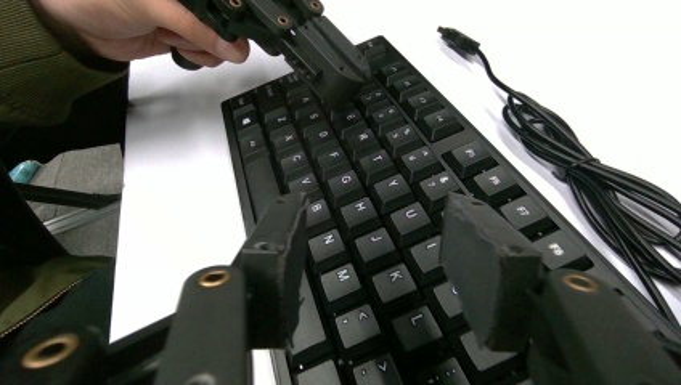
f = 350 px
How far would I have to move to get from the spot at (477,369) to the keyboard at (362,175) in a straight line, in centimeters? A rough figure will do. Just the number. 10
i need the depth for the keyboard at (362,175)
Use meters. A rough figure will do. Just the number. 0.18
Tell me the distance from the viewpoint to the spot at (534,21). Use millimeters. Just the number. 263
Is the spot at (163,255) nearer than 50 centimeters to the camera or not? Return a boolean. true
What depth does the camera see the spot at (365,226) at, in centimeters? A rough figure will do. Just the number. 16
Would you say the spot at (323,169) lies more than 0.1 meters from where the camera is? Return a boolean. true
